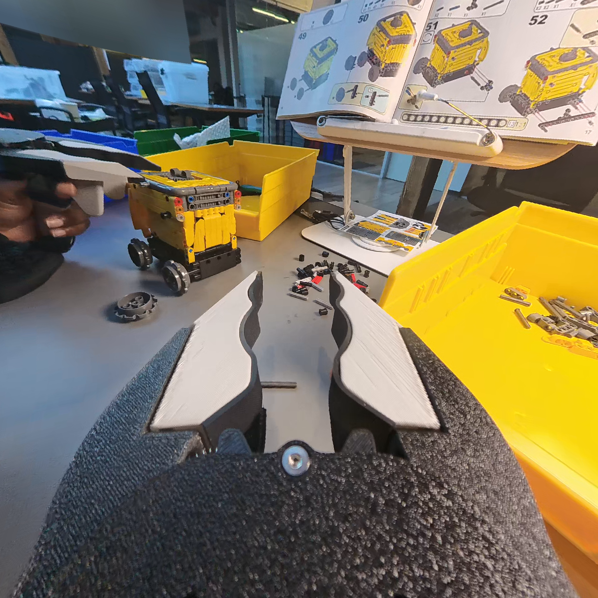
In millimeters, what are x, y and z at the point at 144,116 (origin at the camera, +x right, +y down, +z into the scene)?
(-2228, -2643, 3630)

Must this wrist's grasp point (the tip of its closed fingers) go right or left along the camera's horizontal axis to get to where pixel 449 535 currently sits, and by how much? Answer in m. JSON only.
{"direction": "right", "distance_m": 0.025}

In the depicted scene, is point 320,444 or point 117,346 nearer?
point 320,444

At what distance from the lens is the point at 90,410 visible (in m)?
0.182

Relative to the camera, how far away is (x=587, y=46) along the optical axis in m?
0.218

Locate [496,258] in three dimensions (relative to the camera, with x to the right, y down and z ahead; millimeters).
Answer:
(253, -52, 320)

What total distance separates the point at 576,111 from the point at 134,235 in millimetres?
548

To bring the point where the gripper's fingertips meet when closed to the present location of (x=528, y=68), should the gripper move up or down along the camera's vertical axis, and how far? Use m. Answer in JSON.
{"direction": "up", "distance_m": 0.203}

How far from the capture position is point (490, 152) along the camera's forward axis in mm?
254

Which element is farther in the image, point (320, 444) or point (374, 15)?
point (374, 15)

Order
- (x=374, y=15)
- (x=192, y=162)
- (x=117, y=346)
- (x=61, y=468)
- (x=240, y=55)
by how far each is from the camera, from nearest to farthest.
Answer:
(x=61, y=468) → (x=117, y=346) → (x=374, y=15) → (x=192, y=162) → (x=240, y=55)

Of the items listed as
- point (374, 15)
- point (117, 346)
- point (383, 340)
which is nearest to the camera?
point (383, 340)

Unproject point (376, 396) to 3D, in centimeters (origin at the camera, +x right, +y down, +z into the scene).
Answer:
(2.1, 2.7, 6.9)

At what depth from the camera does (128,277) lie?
31.4cm

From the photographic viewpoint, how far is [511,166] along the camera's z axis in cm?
25.8

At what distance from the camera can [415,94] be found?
28.2 cm

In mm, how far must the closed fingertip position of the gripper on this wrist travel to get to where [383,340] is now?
77

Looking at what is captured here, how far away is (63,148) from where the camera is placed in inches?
10.70

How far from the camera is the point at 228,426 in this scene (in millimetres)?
66

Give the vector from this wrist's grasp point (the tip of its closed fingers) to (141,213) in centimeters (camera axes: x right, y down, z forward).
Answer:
(-19.3, -9.0, 15.5)

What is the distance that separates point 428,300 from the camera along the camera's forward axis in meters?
0.220

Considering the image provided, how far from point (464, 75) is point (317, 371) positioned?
33.6 cm

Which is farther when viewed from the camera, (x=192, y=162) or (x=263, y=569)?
(x=192, y=162)

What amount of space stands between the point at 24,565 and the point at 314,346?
0.680ft

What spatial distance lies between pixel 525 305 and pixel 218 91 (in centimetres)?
628.5

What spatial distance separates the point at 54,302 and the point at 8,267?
7.7 cm

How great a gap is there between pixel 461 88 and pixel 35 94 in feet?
10.043
